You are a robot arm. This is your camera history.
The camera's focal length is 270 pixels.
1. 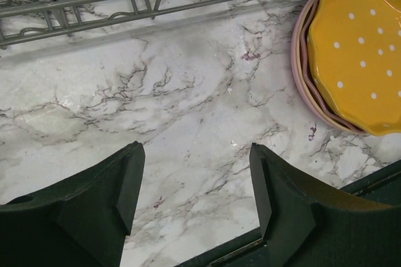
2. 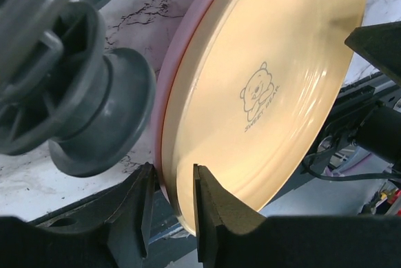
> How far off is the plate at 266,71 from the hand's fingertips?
It measures 106 mm.
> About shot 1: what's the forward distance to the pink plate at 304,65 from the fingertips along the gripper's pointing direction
I'd say 162 mm.
